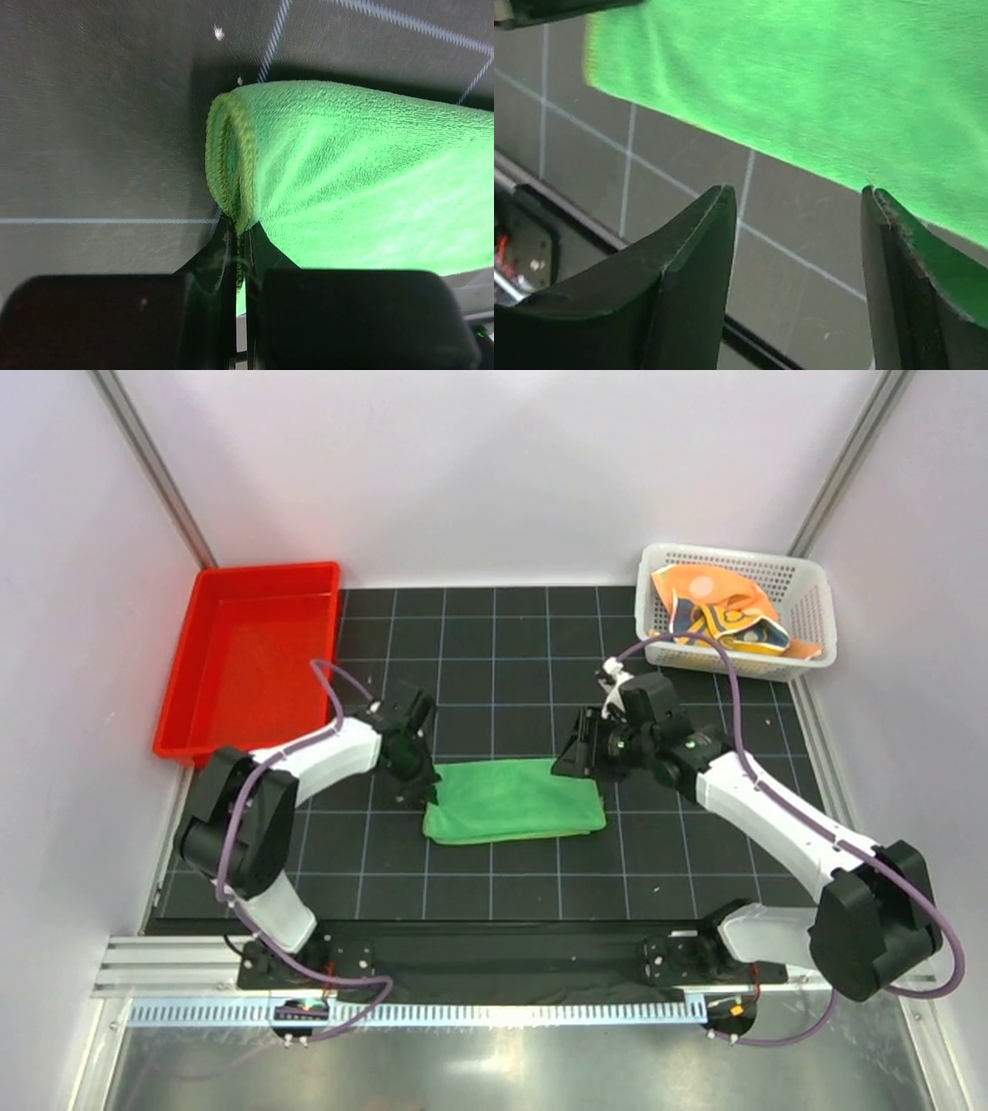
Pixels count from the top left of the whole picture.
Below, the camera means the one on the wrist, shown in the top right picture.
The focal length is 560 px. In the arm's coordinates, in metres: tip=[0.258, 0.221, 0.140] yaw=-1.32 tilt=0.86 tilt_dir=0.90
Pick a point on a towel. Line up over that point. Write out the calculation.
Towel: at (891, 60)
Where the gripper would land: (949, 129)
Gap right in the picture ≈ -0.027 m
Gap up in the picture ≈ 0.028 m
Picture right, in the arm's axes = (cos(yaw), sin(yaw)) = (cos(-1.32), sin(-1.32)) = (0.248, -0.969)
Picture up, in the arm's axes = (-sin(yaw), cos(yaw)) = (0.969, 0.248)
Move = gap right × picture right + gap up × picture up = -0.027 × (0.248, -0.969) + 0.028 × (0.969, 0.248) = (0.020, 0.033) m
Goal = tip + move = (0.258, 0.221) + (0.020, 0.033) = (0.278, 0.254) m
Distance to move = √(0.020² + 0.033²) = 0.039 m
Lined up before moving (within 0.02 m)? 0.039 ≥ 0.02, so no
